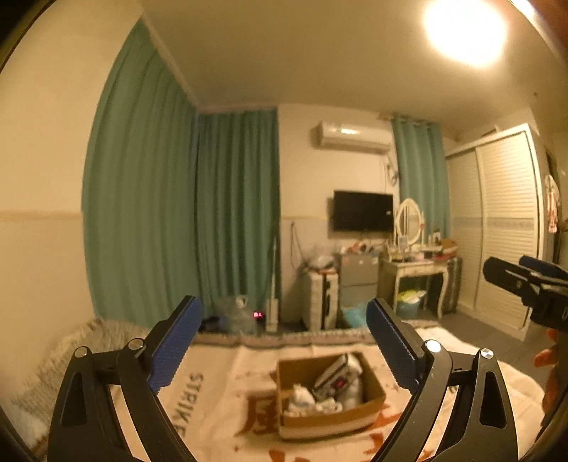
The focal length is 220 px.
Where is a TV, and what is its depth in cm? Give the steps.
Pixel: (358, 212)
Edge pixels: (362, 232), (364, 192)
Size in the image = √((364 − 362)² + (232 − 192)²) = 40 px
True size ≈ 42.8 cm
Distance from the camera = focal length × true size ÷ size in the image = 220 × 42.8 ÷ 40 = 235.4 cm
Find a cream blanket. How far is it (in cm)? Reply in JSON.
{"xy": [219, 400], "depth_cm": 42.2}
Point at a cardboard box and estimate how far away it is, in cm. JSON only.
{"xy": [304, 371], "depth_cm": 47.0}
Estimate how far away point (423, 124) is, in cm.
217.1
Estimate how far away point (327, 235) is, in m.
2.267
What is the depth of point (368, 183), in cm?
226.8
